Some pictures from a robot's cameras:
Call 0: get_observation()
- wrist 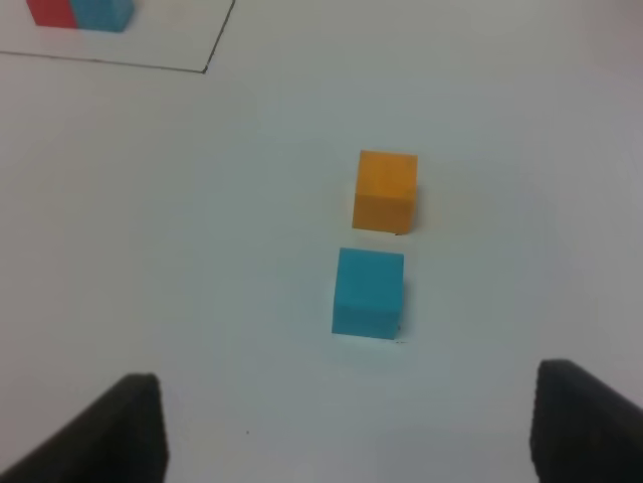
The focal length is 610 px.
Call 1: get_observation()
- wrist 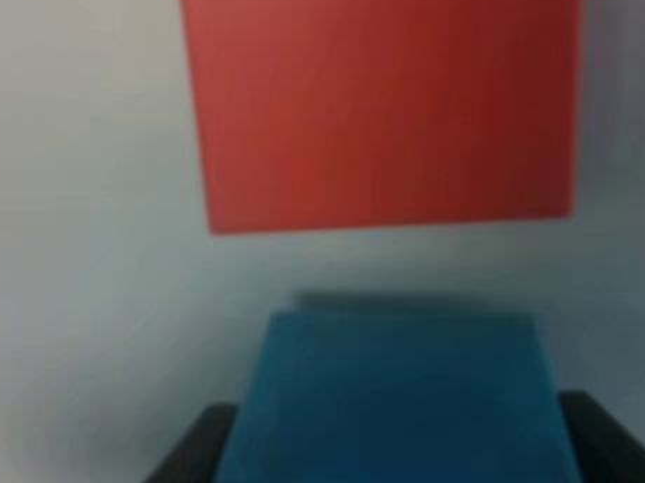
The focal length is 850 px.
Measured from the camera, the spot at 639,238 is 13.6 cm away.
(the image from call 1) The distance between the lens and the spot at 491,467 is 10.6 cm.
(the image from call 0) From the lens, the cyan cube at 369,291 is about 36.6 cm away.
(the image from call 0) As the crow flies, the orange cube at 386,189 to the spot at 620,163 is 21.8 cm.
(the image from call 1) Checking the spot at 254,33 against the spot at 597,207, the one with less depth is the spot at 254,33.
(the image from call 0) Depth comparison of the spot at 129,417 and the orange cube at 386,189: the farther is the orange cube at 386,189.
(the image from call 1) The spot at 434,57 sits 10.4 cm from the camera.
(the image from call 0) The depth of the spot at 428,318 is 39.9 cm.
